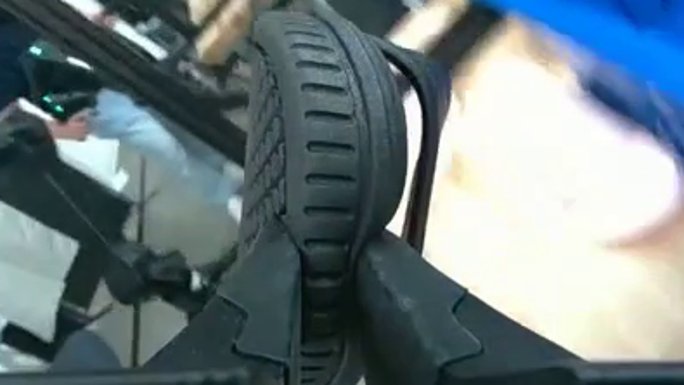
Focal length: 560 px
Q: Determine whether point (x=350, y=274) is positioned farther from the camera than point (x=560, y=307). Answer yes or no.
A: no
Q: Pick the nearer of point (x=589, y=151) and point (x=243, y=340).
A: point (x=243, y=340)
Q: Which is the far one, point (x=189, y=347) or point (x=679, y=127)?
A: point (x=679, y=127)
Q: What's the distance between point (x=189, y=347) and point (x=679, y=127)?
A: 0.400 metres
